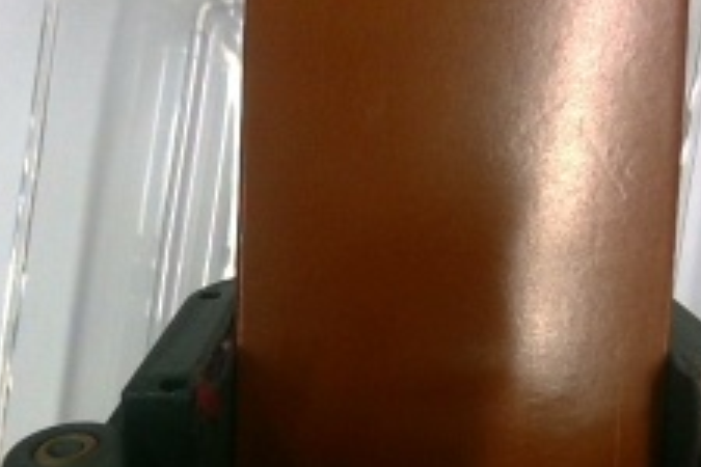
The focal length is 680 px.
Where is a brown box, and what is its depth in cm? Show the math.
Location: (465, 309)
Edge pixels: (242, 301), (668, 313)
Apparent span = √((668 − 242)² + (313 − 301)²) = 426 px
Actual span ≈ 5.2 cm
Distance = focal length × actual span / apparent span = 680 × 5.2 / 426 = 8.3 cm
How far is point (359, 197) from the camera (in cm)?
8.0
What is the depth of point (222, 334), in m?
0.086
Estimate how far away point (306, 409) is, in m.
0.082
